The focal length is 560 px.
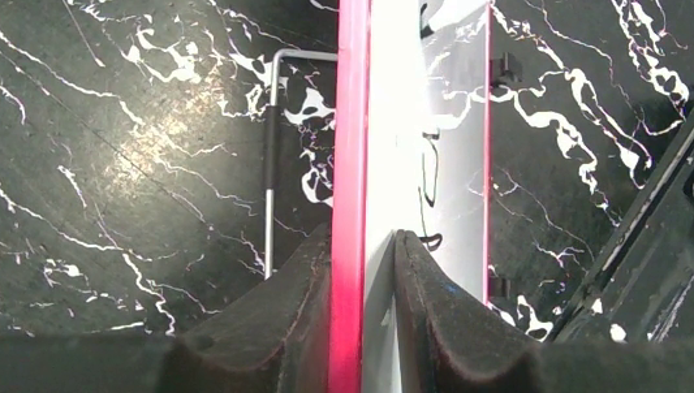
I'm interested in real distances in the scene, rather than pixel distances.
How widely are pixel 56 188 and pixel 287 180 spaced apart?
0.432 feet

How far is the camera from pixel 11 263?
320mm

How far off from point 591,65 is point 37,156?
38.9cm

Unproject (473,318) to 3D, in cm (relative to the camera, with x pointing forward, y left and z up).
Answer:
(8.6, -1.9, -1.9)

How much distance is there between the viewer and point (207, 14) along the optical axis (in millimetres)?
348

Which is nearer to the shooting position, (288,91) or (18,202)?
(18,202)

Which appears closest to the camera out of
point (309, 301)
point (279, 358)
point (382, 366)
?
point (279, 358)

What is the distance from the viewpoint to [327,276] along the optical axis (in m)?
0.109

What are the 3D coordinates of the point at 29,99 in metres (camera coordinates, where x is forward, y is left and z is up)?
(0.322, 0.179, 0.055)

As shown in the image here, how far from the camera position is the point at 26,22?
322 mm

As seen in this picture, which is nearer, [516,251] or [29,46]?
[29,46]

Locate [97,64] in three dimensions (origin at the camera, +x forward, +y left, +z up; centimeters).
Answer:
(33.1, 14.5, 7.7)

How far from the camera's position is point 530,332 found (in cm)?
41.0

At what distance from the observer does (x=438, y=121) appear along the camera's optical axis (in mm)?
204

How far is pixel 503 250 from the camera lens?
15.92 inches

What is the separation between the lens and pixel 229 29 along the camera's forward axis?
13.84 inches

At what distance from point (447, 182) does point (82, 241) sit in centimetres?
21.8

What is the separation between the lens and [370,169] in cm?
11.6

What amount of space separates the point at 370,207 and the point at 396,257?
0.044 ft

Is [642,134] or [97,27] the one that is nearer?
[97,27]

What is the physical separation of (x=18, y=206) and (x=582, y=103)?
0.388 metres

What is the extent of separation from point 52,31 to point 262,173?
14.5cm

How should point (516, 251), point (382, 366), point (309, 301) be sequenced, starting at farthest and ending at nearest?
point (516, 251) > point (382, 366) > point (309, 301)
